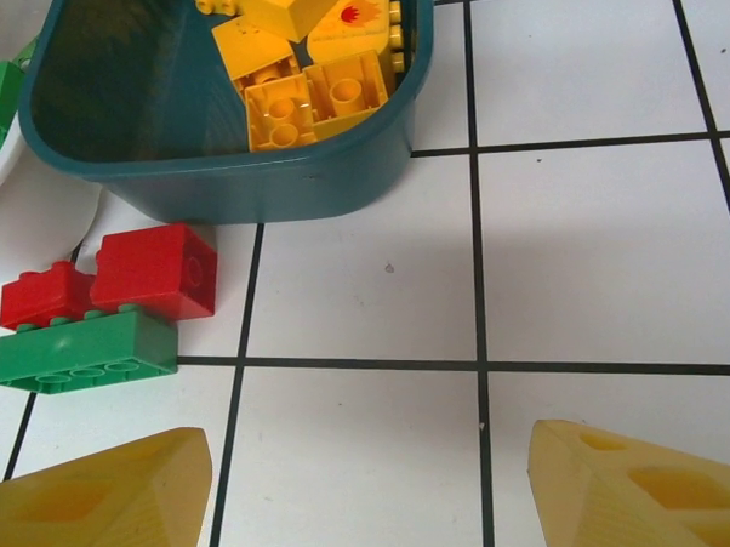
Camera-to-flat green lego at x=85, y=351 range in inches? 7.2
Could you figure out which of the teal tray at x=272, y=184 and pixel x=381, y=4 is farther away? pixel x=381, y=4
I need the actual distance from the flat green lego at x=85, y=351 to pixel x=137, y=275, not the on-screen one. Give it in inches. 1.4
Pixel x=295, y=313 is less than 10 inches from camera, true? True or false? True
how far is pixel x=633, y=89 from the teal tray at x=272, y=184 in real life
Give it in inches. 6.7
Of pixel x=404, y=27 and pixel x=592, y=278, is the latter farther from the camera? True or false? False
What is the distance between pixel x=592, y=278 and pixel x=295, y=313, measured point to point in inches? 4.8
